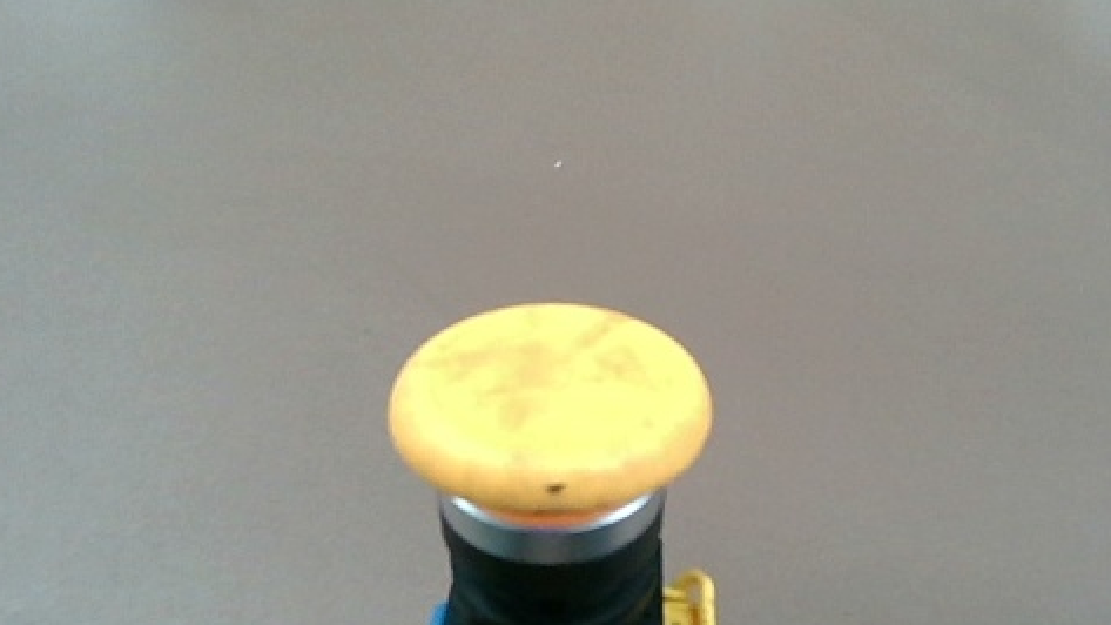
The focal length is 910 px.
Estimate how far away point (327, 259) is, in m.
0.31
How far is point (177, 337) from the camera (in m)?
0.28
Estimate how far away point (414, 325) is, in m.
0.28
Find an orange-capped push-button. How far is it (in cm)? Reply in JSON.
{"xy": [539, 410], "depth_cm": 10.2}
